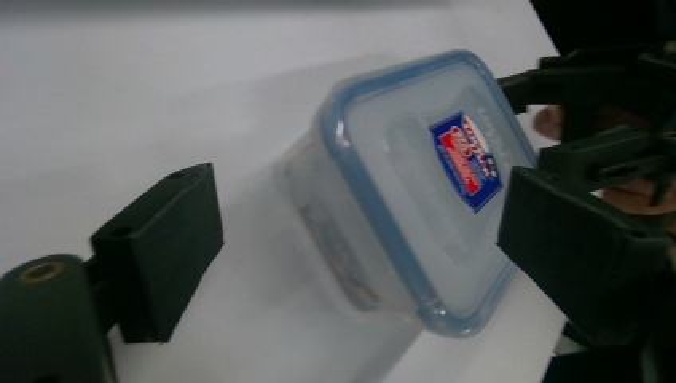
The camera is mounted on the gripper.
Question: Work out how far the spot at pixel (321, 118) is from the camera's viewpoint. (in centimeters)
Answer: 10.1 cm.

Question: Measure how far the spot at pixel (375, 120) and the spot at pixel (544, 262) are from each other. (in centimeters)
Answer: 6.2 cm.

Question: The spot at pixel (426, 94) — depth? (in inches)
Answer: 5.2 in.

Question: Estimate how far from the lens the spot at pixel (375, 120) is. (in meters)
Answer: 0.111 m.

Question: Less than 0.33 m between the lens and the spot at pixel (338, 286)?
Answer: Yes.

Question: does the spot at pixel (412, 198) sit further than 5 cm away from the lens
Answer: Yes.

